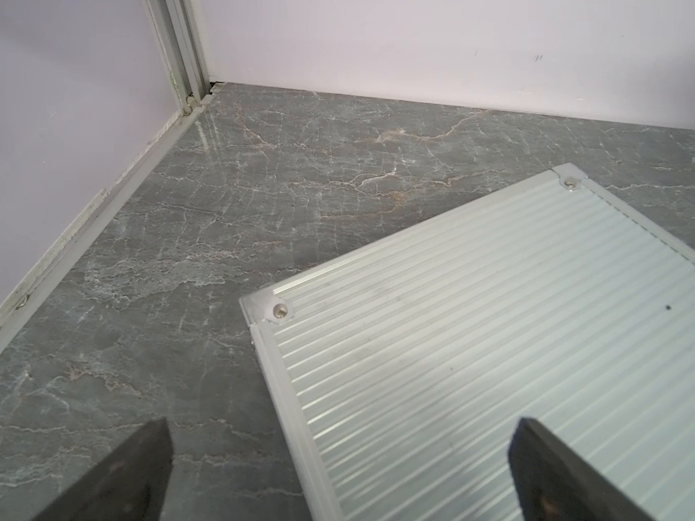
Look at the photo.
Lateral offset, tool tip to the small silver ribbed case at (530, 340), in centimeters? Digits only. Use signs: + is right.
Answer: +7.8
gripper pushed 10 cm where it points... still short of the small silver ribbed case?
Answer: No.
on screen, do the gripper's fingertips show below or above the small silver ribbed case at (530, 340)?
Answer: Below.
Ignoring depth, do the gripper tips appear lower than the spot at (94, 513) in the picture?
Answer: No.
